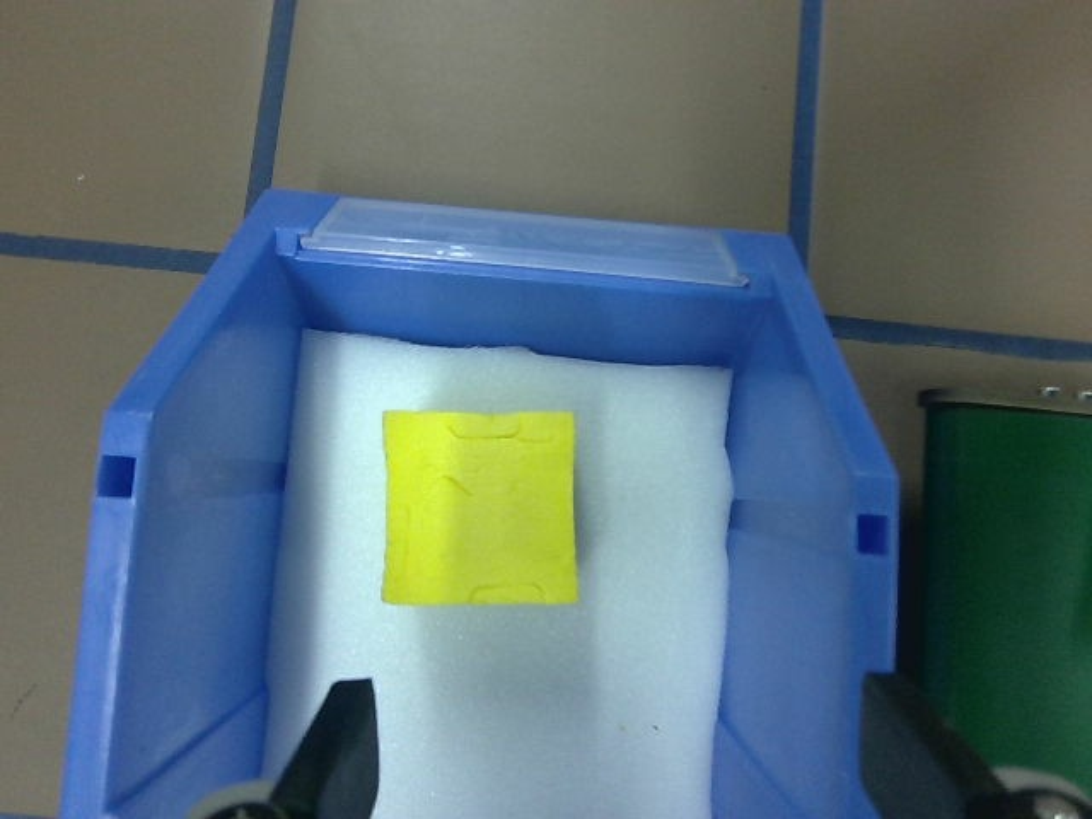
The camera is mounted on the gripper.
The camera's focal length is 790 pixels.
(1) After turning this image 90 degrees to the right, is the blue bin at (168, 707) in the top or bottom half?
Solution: top
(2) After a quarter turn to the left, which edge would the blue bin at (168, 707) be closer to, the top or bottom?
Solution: bottom
